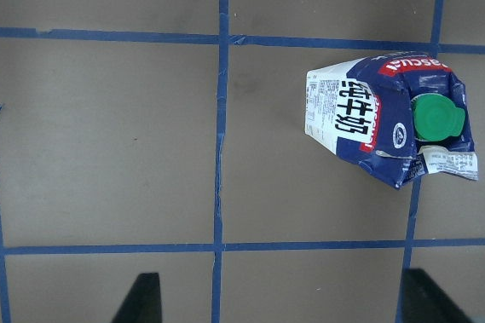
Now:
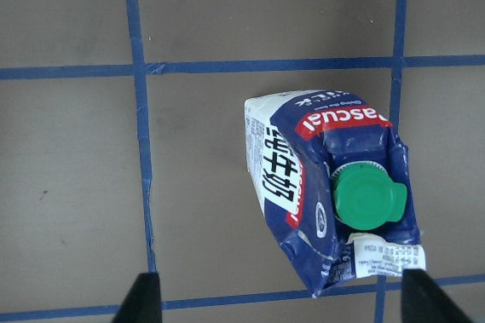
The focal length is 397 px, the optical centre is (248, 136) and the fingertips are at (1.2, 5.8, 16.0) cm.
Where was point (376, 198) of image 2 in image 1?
[443, 118]
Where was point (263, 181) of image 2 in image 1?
[336, 125]
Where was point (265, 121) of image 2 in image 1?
[340, 77]
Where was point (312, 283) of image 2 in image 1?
[393, 178]
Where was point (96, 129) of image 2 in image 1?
[184, 87]
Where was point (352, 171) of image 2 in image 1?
[426, 97]
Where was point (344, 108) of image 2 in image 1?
[416, 58]
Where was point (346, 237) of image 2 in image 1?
[418, 148]
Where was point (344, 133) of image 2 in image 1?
[418, 73]
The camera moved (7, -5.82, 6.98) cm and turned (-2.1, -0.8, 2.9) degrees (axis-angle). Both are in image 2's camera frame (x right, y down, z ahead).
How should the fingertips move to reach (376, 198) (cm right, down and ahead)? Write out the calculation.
In image 1: (443, 118)
Lens distortion: small
Without the rotation = (443, 118) rotated by (2.1, 0.8, -2.9) degrees = (449, 93)
Disparity in y = 93 - 198 = -105 px
Pixels from centre = 93 - 136 = -43 px
Depth = (focal length · move down - pixels from centre · move ahead) / disparity = (397 · (-5.82) - (-43) · 6.98) / (-105) = (-2310.54 - (-300.14)) / (-105) = -2010.4 / (-105) = 19.1 cm
Right of the camera = (x - centre x) · depth / focal length = (376 - 248) · 19.1 / 397 = 6.2 cm
Down from the camera = (y - centre y) · depth / focal length = (198 - 136) · 19.1 / 397 = 3.0 cm
From the fingertips = (right, down, depth) - fingertips = (6.2, 3.0, 19.1) - (1.2, 5.8, 16.0) = (5.0, -2.8, 3.1) cm
Would closing now pinch that exact spot? no
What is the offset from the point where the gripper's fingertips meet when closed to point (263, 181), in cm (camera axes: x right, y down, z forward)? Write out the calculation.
In image 1: (336, 125)
Lens distortion: small
Without the rotation = (336, 125) rotated by (2.1, 0.8, -2.9) degrees = (341, 106)
Disparity in x = 341 - 263 = 78 px
Pixels from centre = 341 - 248 = 93 px
Depth = (focal length · move right - pixels from centre · move ahead) / disparity = (397 · 7 - 93 · 6.98) / 78 = (2779 - 649.14) / 78 = 2129.86 / 78 = 27.3 cm
Right of the camera = (x - centre x) · depth / focal length = (263 - 248) · 27.3 / 397 = 1.0 cm
Down from the camera = (y - centre y) · depth / focal length = (181 - 136) · 27.3 / 397 = 3.1 cm
From the fingertips = (right, down, depth) - fingertips = (1.0, 3.1, 27.3) - (1.2, 5.8, 16.0) = (-0.2, -2.7, 11.3) cm
Would closing now pinch that exact spot? no
